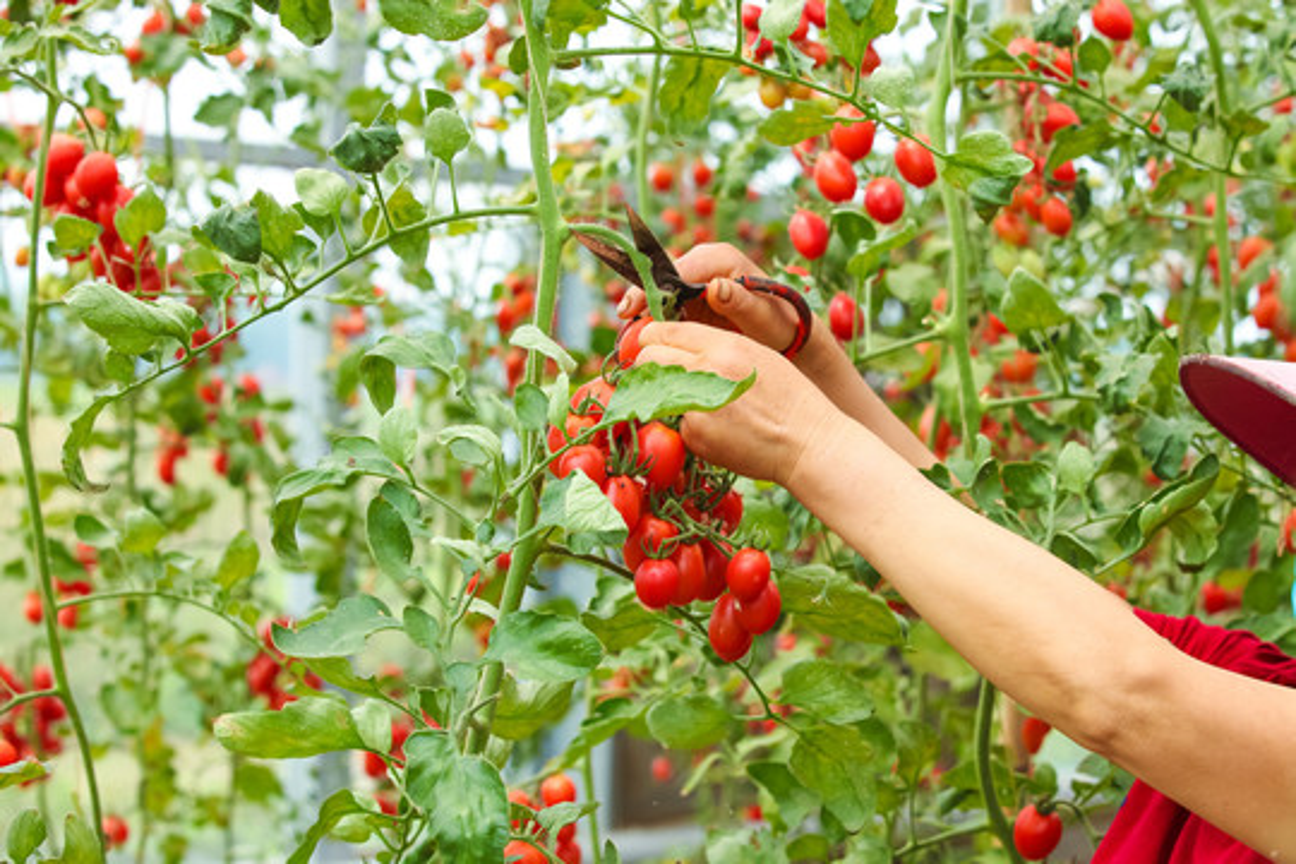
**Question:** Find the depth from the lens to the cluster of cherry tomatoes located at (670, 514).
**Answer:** Close to 129.0 cm.

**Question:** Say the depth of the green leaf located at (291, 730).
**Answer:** About 123.0 cm from the camera.

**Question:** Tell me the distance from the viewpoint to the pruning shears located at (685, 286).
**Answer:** Close to 136.4 cm.

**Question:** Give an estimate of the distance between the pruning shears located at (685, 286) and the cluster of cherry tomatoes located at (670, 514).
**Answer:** Roughly 16.4 cm in a straight line.

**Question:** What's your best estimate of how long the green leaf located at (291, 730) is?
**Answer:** I'd guess 8.1 cm.

